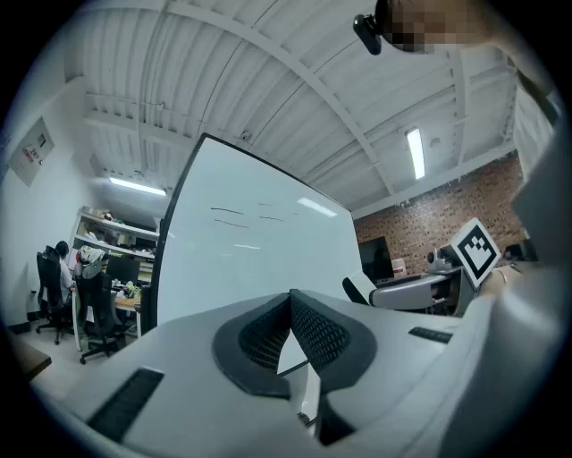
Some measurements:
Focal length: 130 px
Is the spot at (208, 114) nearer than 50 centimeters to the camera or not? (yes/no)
No.
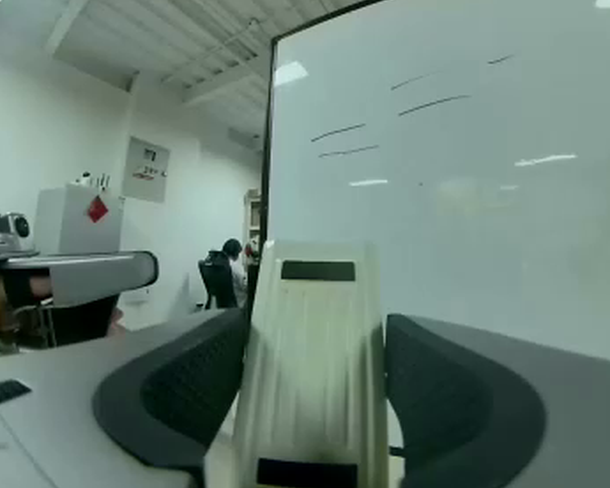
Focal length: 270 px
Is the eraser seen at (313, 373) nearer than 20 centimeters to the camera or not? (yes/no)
Yes.
